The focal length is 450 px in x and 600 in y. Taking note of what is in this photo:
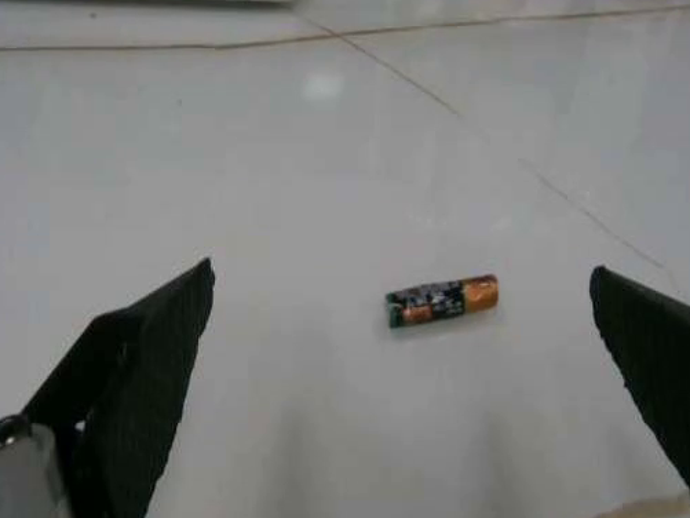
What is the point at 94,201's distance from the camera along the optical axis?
0.23m

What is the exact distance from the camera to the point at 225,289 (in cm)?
19.1

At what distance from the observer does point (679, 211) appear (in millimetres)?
208

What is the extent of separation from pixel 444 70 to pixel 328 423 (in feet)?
0.70

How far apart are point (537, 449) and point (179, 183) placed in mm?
193

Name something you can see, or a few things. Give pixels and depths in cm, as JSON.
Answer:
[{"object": "crosswise battery", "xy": [442, 301], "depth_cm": 17.1}]

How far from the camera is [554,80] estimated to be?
288mm

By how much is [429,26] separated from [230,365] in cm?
26.3

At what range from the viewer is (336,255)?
0.20 m

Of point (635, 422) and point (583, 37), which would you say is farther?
point (583, 37)

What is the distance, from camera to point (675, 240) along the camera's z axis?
0.647 feet

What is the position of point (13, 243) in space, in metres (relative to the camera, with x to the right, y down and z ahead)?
(-0.159, -0.006, 0.215)

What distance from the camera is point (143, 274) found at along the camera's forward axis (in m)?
0.20

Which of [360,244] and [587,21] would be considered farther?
[587,21]

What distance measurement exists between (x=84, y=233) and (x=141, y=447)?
0.545ft

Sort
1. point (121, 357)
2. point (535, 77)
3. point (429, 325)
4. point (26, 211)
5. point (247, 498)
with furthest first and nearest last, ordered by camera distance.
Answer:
point (535, 77), point (26, 211), point (429, 325), point (247, 498), point (121, 357)

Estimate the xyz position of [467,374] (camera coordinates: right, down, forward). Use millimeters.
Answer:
(45, 32, 161)

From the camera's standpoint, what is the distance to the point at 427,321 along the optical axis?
0.563 feet
